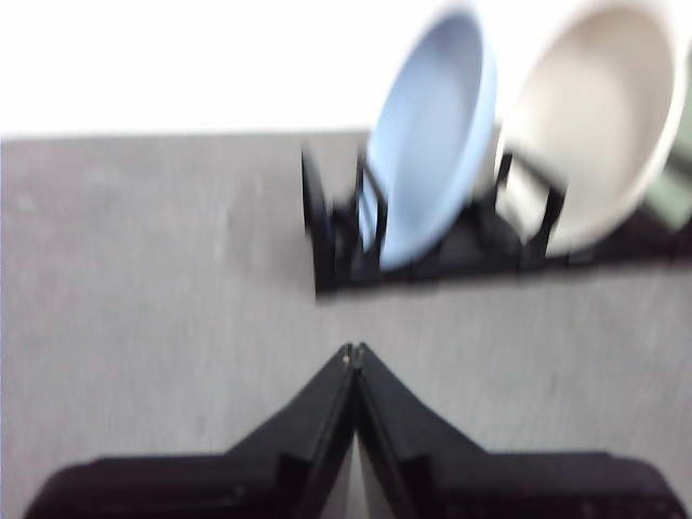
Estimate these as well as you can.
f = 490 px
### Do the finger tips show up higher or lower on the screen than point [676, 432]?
higher

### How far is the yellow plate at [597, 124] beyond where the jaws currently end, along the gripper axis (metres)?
0.331

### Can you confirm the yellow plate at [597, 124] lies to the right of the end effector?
yep

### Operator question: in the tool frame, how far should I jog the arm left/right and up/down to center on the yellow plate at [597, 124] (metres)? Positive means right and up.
[0.207, 0.032]

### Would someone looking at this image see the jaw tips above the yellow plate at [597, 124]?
nope

